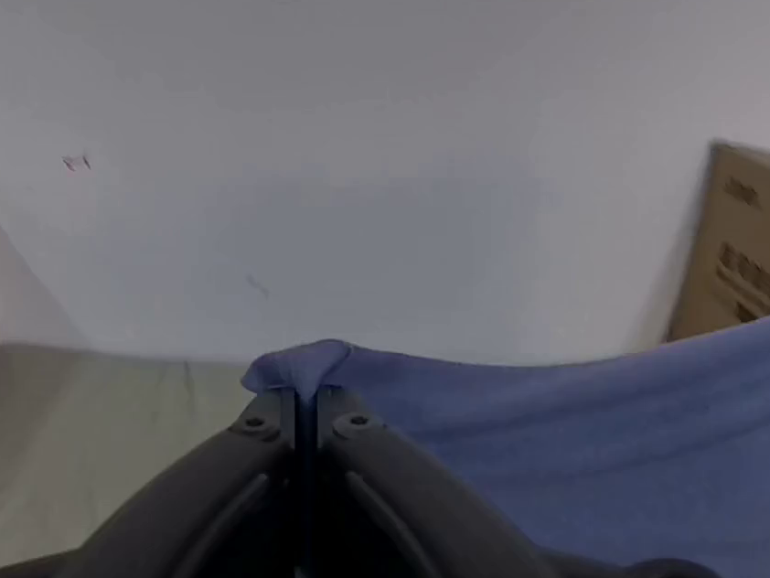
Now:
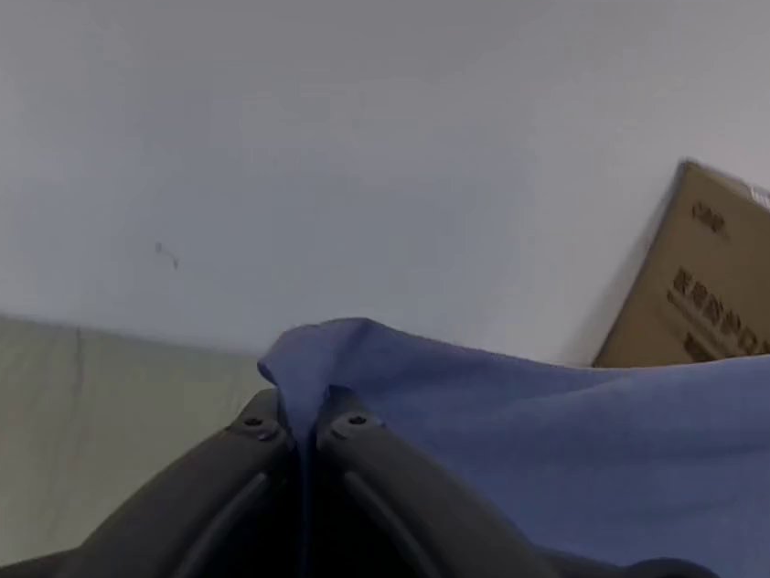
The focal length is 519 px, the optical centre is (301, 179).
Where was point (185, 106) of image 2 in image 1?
[259, 157]
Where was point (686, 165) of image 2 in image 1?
[716, 146]
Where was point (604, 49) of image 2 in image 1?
[616, 54]
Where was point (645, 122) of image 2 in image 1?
[667, 113]
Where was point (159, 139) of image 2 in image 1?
[240, 188]
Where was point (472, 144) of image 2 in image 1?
[510, 158]
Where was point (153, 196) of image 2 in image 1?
[240, 237]
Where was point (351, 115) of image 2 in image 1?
[400, 147]
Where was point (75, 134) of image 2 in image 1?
[168, 191]
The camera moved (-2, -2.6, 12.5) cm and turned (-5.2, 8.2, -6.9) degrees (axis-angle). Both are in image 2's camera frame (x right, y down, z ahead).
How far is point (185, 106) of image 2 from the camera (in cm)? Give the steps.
Match in image 1: (259, 157)
Lens distortion: small
Corrected for the turn = (259, 157) rotated by (5.2, -8.2, 6.9) degrees = (188, 99)
Disparity in y = 99 - 106 = -7 px, too small to triangulate
Depth by eye ≈ 72.6 cm
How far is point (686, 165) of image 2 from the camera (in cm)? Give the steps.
Match in image 1: (716, 146)
Lens distortion: too large to triangulate
Depth by eye ≈ 84.6 cm
